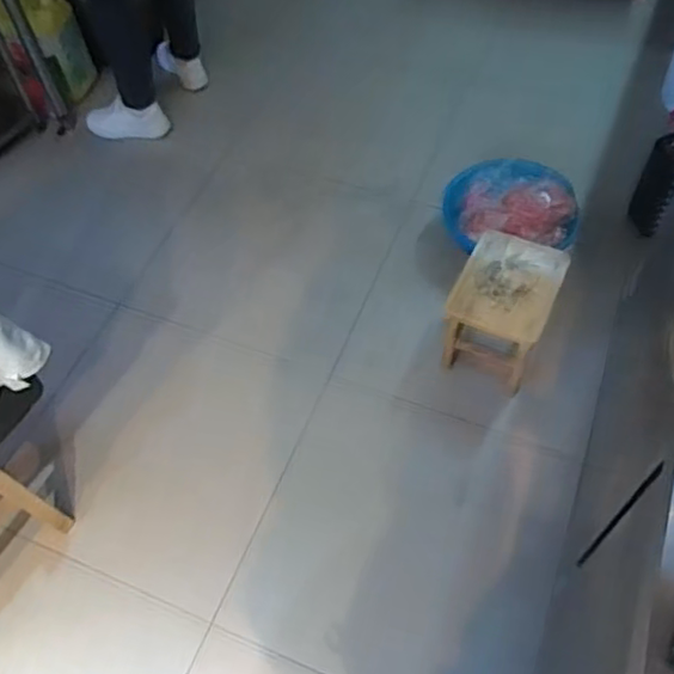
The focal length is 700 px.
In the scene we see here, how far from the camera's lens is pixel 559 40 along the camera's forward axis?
237.1 cm

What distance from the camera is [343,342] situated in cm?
175.9

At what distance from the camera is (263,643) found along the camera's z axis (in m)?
1.364

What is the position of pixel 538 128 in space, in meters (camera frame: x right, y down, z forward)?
(0.629, -0.651, 2.197)

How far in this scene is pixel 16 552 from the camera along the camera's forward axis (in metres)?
1.496

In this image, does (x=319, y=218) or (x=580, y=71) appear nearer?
(x=319, y=218)

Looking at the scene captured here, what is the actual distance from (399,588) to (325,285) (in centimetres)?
81.3

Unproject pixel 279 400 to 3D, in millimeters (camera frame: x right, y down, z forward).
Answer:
(-137, 151, 1661)

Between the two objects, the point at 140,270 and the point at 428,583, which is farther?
the point at 140,270

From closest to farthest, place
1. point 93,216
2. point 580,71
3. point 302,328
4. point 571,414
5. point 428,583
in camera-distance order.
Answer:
point 428,583 → point 571,414 → point 302,328 → point 93,216 → point 580,71

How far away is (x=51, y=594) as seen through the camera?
1408mm

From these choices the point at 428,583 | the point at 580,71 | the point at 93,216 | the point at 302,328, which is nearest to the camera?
the point at 428,583

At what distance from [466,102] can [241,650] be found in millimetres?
1772

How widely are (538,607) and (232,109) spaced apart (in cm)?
171.4

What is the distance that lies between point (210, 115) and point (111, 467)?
47.35 inches

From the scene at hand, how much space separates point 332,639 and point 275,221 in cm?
113.8

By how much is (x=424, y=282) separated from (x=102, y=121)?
1.137 m

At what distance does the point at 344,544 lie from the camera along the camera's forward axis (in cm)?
145.8

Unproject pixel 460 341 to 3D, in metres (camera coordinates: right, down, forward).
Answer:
(0.290, 0.010, 1.648)

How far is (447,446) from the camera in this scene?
5.200 ft

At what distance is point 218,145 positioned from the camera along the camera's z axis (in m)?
2.169

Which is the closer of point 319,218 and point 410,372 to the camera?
point 410,372

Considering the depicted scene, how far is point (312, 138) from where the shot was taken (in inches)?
88.21
